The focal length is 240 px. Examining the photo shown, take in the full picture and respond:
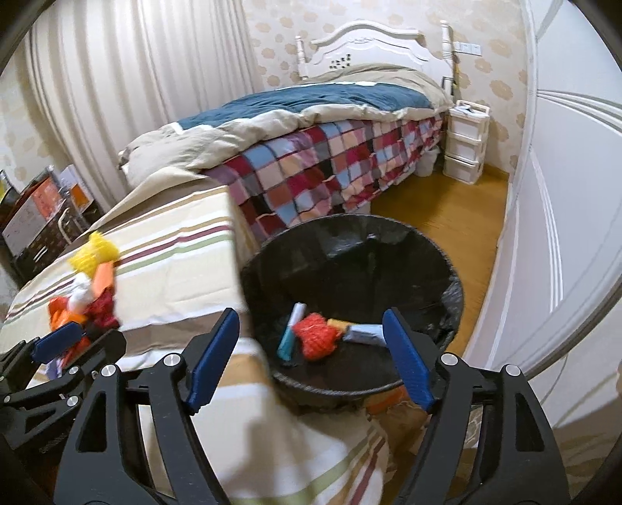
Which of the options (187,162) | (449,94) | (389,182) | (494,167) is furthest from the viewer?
(494,167)

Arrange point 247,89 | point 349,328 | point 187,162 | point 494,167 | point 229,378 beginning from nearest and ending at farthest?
1. point 229,378
2. point 349,328
3. point 187,162
4. point 494,167
5. point 247,89

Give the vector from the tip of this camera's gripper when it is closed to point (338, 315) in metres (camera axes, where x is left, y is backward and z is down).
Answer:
(-0.041, -0.247, 0.068)

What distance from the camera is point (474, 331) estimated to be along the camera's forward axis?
0.671 meters

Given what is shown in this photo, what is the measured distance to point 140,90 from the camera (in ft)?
4.028

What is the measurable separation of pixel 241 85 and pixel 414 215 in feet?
6.751

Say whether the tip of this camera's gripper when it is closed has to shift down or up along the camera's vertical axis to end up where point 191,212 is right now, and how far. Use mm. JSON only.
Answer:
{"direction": "up", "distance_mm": 90}

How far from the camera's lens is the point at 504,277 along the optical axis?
22.88 inches

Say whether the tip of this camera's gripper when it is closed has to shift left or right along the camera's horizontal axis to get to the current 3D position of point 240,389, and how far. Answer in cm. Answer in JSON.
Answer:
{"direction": "left", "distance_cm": 4.6}

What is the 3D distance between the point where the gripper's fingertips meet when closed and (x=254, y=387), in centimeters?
6.2

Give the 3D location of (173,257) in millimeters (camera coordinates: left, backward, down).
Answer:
(153, -235, 8)

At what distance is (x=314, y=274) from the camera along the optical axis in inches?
14.73

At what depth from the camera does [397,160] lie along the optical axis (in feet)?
3.397

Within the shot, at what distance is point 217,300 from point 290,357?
169mm

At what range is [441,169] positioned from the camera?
159.8 centimetres

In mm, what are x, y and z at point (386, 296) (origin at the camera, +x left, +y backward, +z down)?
(-119, -365, 74)

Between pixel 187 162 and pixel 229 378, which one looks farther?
pixel 187 162

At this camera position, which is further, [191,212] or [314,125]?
[314,125]

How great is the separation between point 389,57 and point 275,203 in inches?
73.31

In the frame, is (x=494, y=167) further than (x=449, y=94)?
Yes

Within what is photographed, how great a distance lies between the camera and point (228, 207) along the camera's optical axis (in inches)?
12.07

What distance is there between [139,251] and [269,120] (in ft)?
1.453

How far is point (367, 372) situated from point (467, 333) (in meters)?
0.687

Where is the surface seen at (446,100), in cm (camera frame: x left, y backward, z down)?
(-91.6, -120.7, -102.7)

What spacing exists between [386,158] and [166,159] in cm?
85.0

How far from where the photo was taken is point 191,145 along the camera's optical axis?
447mm

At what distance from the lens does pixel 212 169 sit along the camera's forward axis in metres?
0.480
